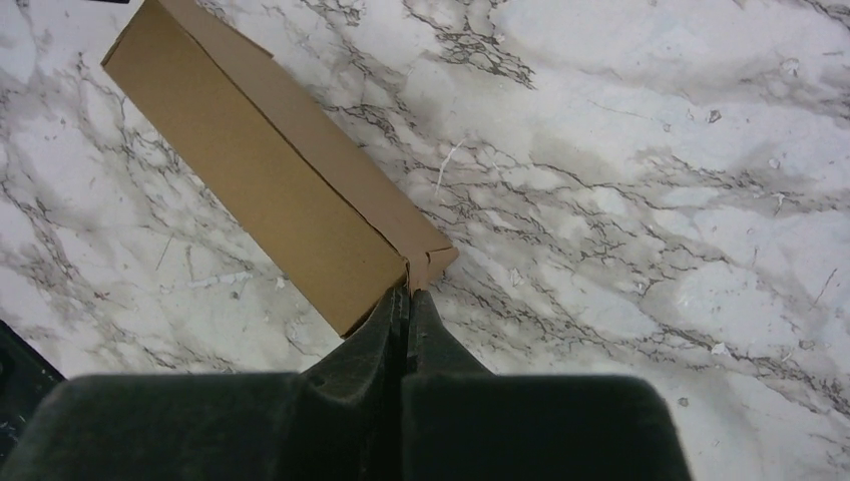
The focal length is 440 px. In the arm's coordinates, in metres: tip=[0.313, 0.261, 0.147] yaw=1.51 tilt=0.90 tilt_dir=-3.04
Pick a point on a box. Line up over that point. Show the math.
Box: at (344, 232)
Spot straight below the gripper: (462, 275)
Gap right in the picture ≈ -0.035 m
Gap up in the picture ≈ 0.024 m
Picture right, in the arm's axes = (cos(yaw), sin(yaw)) = (cos(1.51), sin(1.51)) = (0.061, 0.998)
Picture up, in the arm's axes = (-sin(yaw), cos(yaw)) = (-0.998, 0.061)
Move = gap right × picture right + gap up × picture up = -0.035 × (0.061, 0.998) + 0.024 × (-0.998, 0.061) = (-0.026, -0.033) m
New position = tip + move = (0.313, 0.261) + (-0.026, -0.033) = (0.287, 0.228) m
Distance to move = √((-0.026)² + (-0.033)²) = 0.042 m
Already lined up (within 0.02 m)? 0.042 ≥ 0.02, so no
